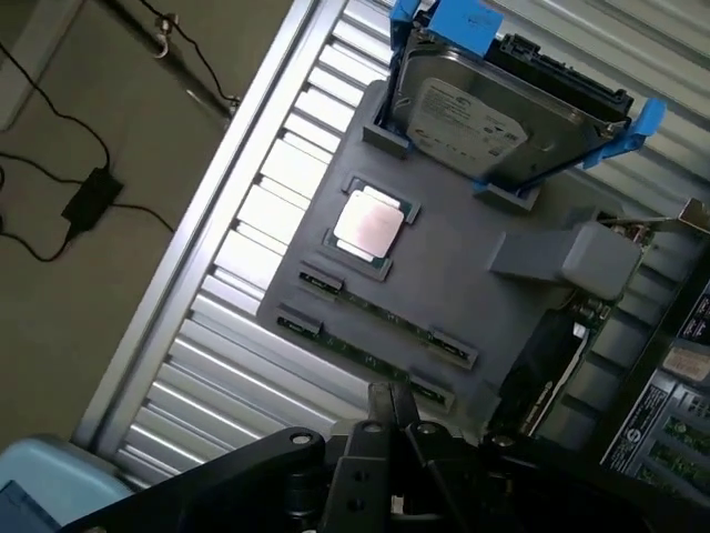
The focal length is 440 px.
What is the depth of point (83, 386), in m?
1.197
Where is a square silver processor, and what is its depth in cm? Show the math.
Pixel: (371, 219)
Opposite edges: (354, 254), (384, 194)
Size in the image = sqrt((384 - 354)^2 + (254 - 194)^2) = 67 px
Real size ≈ 4.8 cm
Depth = focal length * real size / size in the image = 440 * 4.8 / 67 = 31.5 cm
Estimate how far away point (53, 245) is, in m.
1.162
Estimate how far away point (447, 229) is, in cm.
33.0
